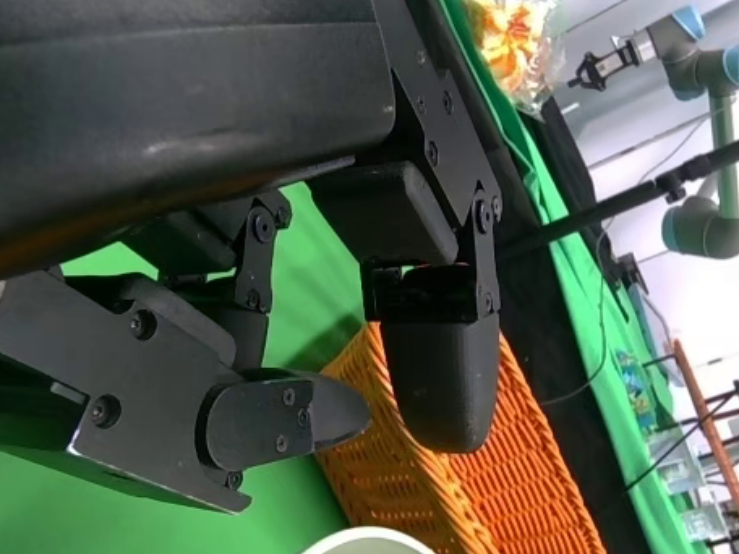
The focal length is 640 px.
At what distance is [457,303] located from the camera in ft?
0.475

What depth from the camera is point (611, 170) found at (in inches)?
73.40

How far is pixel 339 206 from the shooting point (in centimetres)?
12.0

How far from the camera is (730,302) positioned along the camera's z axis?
6.372 ft

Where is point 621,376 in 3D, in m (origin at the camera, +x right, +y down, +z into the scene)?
(0.391, 0.155, 0.959)

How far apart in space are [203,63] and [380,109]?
0.031m

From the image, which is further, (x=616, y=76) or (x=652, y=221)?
(x=652, y=221)

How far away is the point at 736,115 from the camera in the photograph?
1.260 metres

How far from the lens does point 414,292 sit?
0.483ft

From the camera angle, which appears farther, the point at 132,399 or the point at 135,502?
the point at 135,502

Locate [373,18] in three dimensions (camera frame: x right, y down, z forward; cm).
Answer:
(0.1, -3.5, 8.9)

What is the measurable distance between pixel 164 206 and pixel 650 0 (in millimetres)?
1922

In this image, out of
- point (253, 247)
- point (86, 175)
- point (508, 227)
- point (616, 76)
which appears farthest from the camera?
point (616, 76)

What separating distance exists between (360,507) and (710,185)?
142.7cm

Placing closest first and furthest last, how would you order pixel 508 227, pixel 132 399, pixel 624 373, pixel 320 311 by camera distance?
pixel 132 399
pixel 320 311
pixel 508 227
pixel 624 373

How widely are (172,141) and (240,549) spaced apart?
261 millimetres

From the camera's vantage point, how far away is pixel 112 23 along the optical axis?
5.8cm

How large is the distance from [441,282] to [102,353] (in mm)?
81

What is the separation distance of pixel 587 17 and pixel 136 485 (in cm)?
191.0

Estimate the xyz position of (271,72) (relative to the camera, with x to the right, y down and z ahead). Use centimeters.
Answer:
(-1.1, -2.3, 7.2)

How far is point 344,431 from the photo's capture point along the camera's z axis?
128 millimetres

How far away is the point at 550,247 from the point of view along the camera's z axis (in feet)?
2.824
